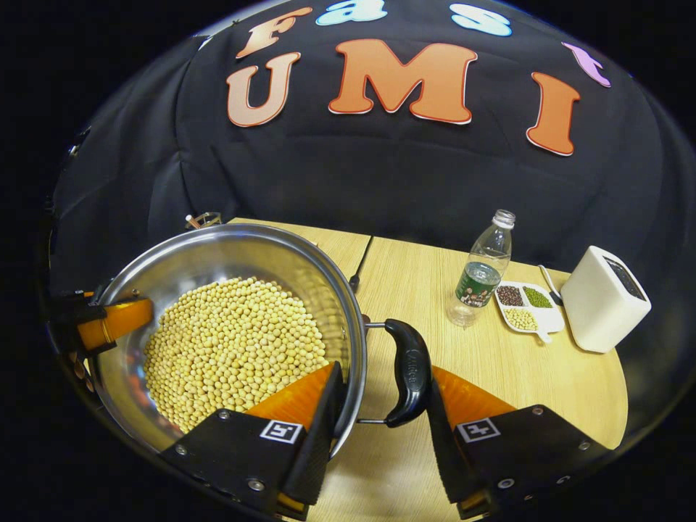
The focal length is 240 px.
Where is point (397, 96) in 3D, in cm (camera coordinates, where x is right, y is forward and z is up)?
(10.2, 42.2, 45.8)

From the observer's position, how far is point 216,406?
130mm

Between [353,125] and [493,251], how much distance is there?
0.49 metres

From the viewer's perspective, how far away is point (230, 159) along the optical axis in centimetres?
65.7

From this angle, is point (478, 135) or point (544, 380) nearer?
point (544, 380)

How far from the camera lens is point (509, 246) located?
258 millimetres

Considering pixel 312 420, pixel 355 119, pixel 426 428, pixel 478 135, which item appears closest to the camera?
pixel 312 420

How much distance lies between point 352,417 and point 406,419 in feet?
0.09

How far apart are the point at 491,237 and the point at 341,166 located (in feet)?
1.51

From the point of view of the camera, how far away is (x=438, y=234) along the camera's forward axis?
2.089ft

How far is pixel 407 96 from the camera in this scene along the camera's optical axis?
16.29 inches

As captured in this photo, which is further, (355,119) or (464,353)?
(355,119)

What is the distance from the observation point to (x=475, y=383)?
25.2 cm

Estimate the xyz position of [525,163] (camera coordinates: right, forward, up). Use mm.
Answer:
(446, 418, 296)

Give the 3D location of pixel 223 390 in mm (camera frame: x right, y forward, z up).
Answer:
(-108, 143, -119)

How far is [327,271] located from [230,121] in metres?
0.78

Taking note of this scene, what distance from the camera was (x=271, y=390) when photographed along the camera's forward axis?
0.15 meters

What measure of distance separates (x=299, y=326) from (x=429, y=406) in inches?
5.40

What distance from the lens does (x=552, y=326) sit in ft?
0.99

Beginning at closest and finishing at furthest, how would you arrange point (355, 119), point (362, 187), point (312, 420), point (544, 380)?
point (312, 420) → point (544, 380) → point (355, 119) → point (362, 187)

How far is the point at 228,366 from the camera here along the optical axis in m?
0.16

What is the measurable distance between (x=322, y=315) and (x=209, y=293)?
0.452ft
